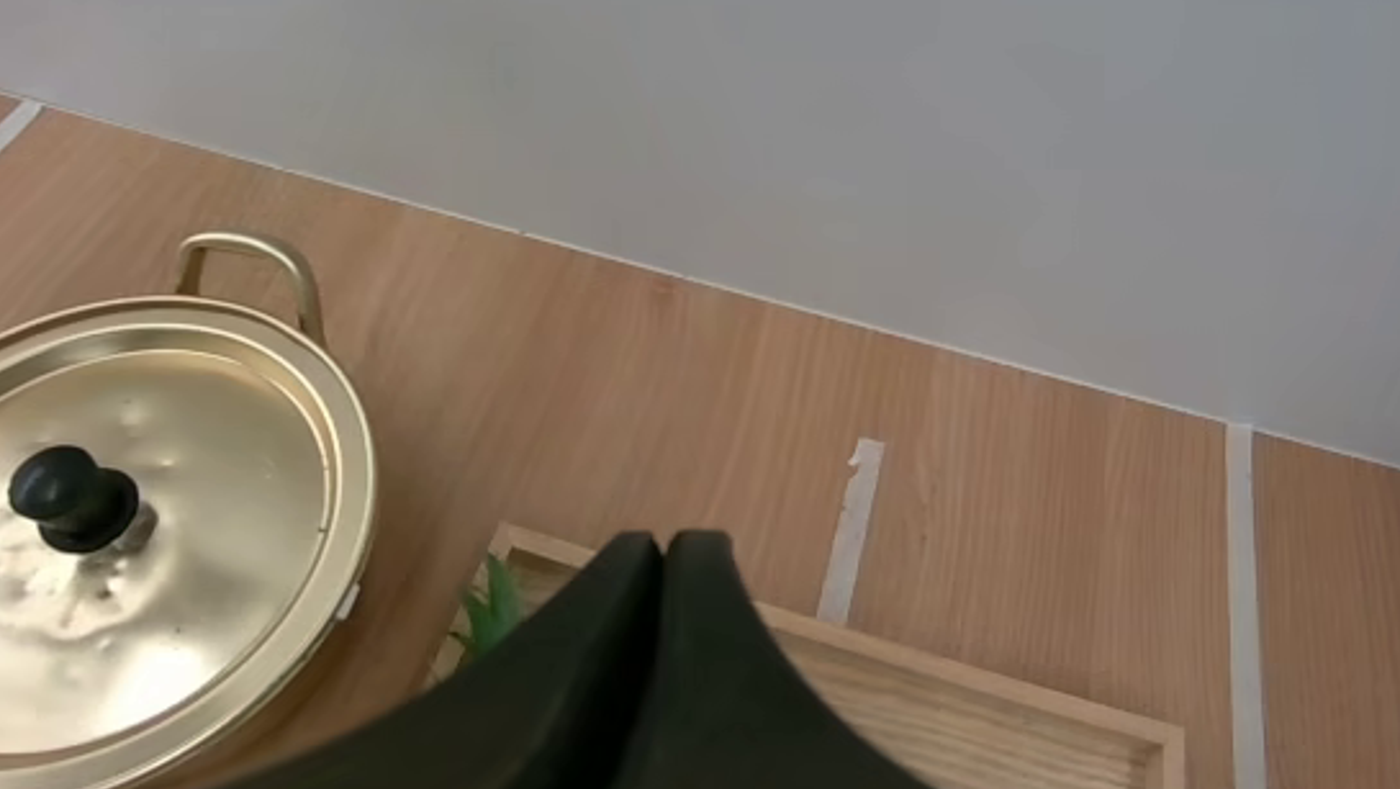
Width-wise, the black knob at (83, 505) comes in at 0.034 m.
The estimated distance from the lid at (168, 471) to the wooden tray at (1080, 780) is 0.328 m.
